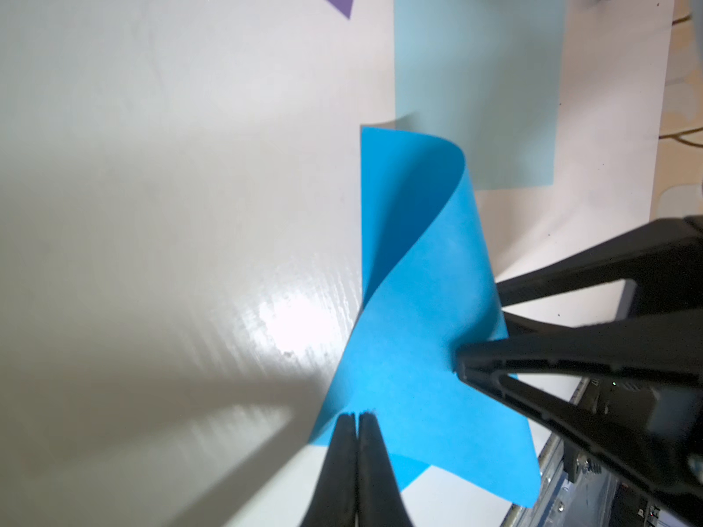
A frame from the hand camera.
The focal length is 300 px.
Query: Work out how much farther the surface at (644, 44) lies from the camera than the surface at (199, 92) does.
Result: By about 21.8 centimeters.
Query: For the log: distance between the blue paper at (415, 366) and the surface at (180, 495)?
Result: About 8.3 centimeters.
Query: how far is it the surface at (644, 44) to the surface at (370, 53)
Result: That's roughly 37.2 centimeters.
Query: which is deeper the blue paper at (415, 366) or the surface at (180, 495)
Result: Probably the blue paper at (415, 366).
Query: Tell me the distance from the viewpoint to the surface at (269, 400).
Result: Somewhere near 8.9 centimeters.
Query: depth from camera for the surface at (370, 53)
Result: The camera is 9.0 centimeters from the surface at (370, 53).
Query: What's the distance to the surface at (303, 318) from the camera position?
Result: 9.2 centimeters or so.
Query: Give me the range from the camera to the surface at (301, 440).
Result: Looks like 9.9 centimeters.
